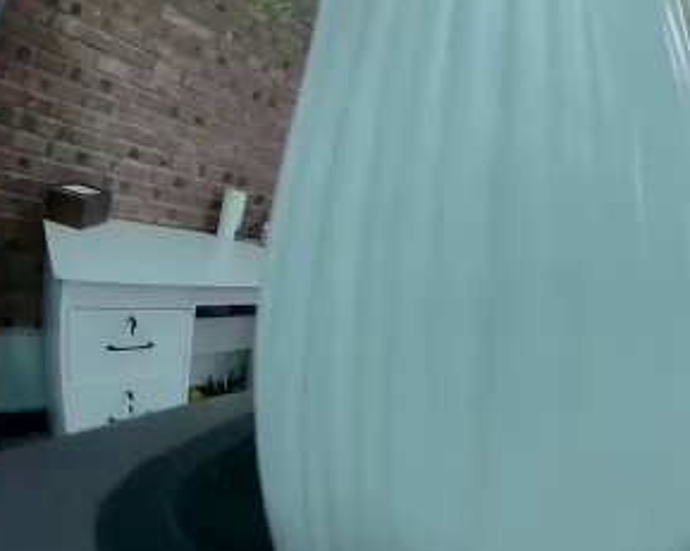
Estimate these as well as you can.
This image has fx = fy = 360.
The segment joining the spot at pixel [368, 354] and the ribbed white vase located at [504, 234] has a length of 1 inch.
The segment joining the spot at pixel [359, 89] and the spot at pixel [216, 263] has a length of 48 inches.
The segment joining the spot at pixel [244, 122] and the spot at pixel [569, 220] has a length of 67 inches.
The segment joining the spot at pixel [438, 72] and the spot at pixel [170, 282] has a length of 39 inches.
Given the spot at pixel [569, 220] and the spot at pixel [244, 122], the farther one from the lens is the spot at pixel [244, 122].
